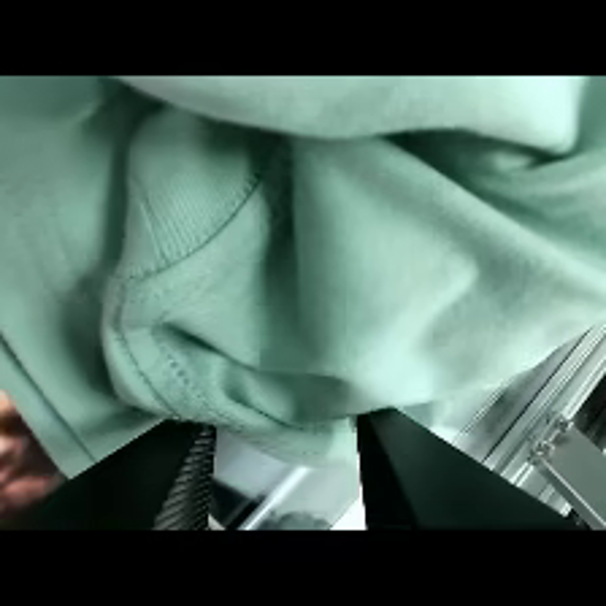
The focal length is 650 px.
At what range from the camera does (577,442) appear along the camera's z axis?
40.1 cm

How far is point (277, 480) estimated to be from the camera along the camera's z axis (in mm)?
282

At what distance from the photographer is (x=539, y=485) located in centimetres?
49.7

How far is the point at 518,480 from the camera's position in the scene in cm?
40.0

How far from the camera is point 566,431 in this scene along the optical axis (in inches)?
15.99

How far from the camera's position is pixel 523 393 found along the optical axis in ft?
1.382

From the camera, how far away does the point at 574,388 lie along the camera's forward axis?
425 mm

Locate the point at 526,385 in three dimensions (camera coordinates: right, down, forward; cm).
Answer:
(15.8, 4.7, 42.2)

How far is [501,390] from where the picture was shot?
40.6 centimetres

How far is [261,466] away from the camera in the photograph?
271 millimetres
